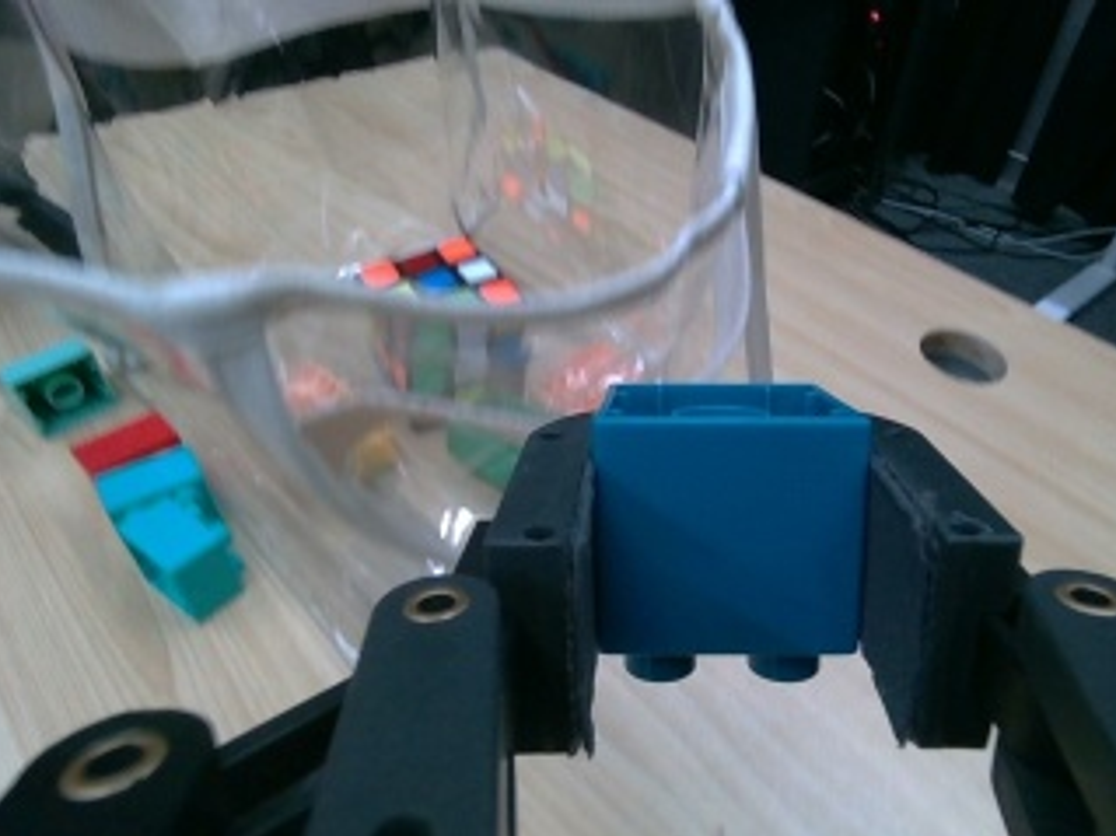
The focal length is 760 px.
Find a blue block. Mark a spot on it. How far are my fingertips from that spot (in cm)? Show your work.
Where the fingertips would meet: pixel (717, 464), depth ≈ 11.2 cm
Blue block: pixel (57, 390), depth ≈ 32.1 cm
Ahead = object depth − fingertip depth = 32.1 − 11.2 = 20.9 cm
Right of the fingertips ≈ -26.3 cm
Down from the fingertips ≈ -1.9 cm
Total distance = √(ahead² + right² + down²) = √(20.9² + (-26.3)² + (-1.9)²) = 33.6 cm
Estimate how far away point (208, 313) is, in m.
0.117
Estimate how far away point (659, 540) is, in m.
0.083
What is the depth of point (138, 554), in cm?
25.6
